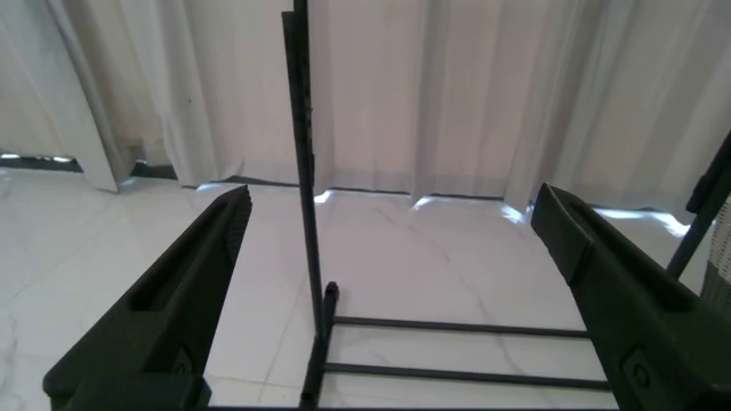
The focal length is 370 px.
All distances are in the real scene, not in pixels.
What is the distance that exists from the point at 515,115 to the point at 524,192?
286mm

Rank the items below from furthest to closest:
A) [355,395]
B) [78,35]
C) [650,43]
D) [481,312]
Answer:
[78,35] → [650,43] → [481,312] → [355,395]

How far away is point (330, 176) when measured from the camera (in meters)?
1.51

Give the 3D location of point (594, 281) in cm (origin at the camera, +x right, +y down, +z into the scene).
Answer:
(10.4, 3.3, 16.7)

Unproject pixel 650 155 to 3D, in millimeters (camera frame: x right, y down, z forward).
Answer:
(1024, -187, 1312)

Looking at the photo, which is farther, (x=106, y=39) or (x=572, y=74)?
(x=106, y=39)

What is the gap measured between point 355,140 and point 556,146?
2.396ft

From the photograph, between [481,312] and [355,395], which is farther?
[481,312]

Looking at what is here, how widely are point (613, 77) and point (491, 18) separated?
445mm

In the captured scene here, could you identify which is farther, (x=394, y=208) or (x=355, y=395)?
(x=394, y=208)

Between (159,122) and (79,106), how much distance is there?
267mm

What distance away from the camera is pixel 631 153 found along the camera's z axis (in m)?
1.32

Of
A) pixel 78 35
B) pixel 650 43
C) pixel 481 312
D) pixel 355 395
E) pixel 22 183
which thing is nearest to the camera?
pixel 355 395

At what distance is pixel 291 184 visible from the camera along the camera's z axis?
1.52 m

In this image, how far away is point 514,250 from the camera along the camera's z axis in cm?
124.1

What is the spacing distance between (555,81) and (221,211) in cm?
129.8

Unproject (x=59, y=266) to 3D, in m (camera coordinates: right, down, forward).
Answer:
(-0.942, 0.182, 1.134)

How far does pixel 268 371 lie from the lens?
84.6 centimetres

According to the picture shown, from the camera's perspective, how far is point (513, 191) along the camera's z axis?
4.633ft

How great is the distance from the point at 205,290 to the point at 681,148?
1.66m

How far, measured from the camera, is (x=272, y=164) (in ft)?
4.99

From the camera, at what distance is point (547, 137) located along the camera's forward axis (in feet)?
4.24

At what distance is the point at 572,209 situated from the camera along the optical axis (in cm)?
19.6
